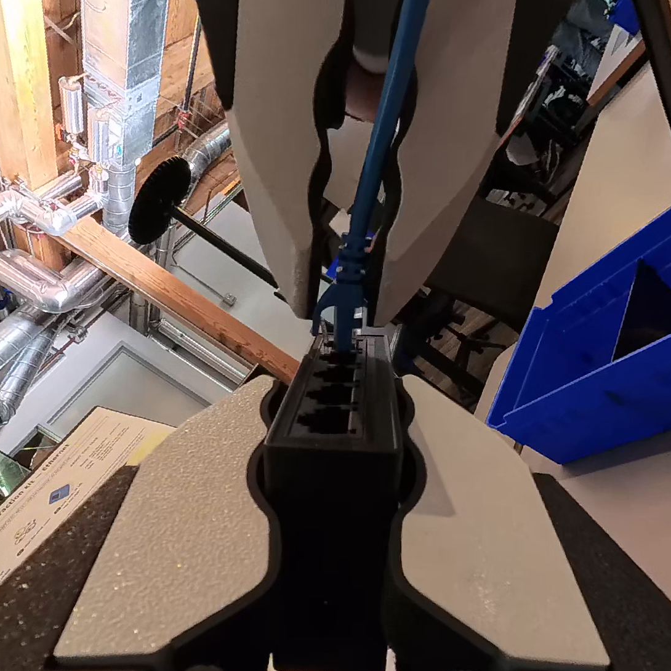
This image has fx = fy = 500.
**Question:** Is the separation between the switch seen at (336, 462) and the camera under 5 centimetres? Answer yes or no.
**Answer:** No

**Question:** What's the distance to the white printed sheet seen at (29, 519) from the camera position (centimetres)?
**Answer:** 55.4 centimetres

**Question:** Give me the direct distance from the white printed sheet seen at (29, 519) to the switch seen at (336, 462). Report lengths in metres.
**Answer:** 0.626 metres

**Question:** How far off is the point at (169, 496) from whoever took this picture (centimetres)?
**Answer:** 8.3 centimetres

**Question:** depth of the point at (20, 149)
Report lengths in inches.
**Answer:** 115.6 inches

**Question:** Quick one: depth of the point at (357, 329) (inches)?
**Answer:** 5.6 inches

